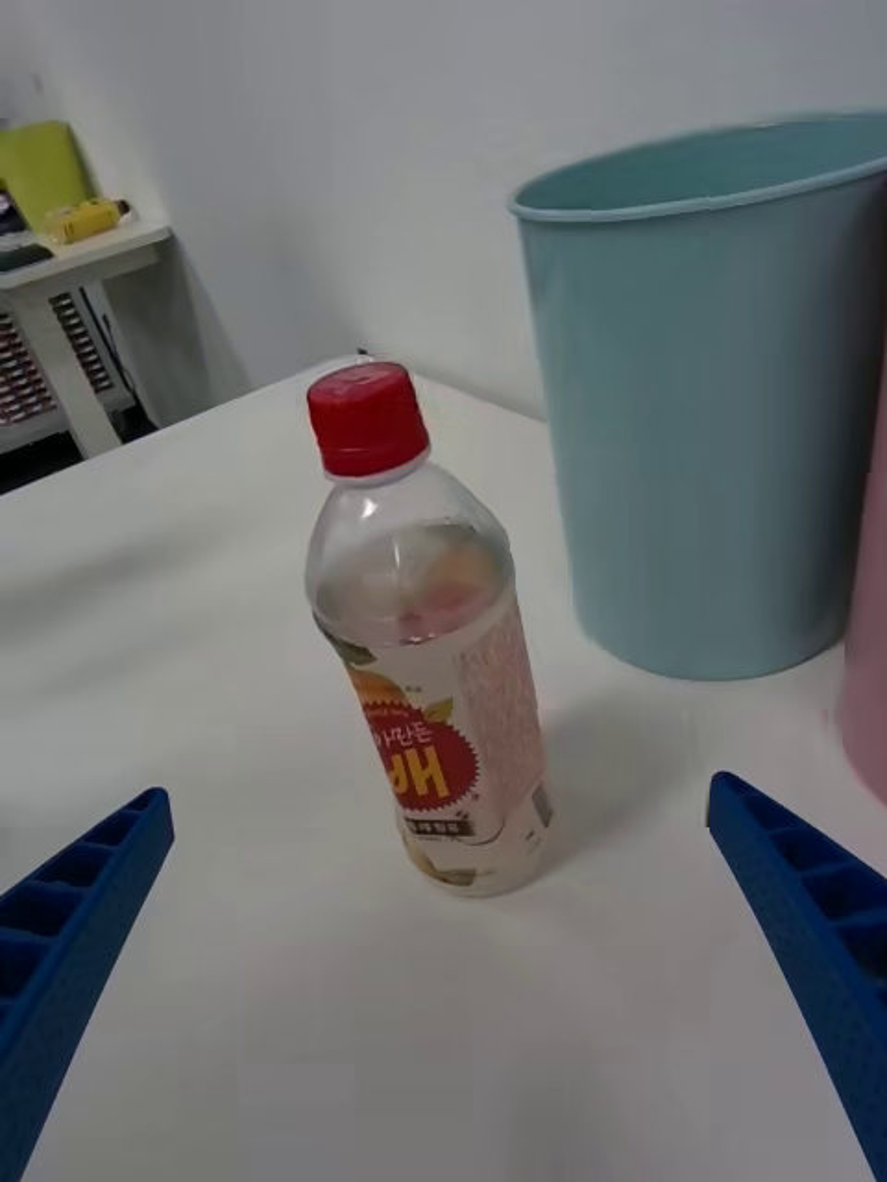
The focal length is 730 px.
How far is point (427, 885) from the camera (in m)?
0.305
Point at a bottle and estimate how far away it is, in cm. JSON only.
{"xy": [416, 593], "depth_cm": 21.1}
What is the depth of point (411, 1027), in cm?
26.1
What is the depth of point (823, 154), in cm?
31.9
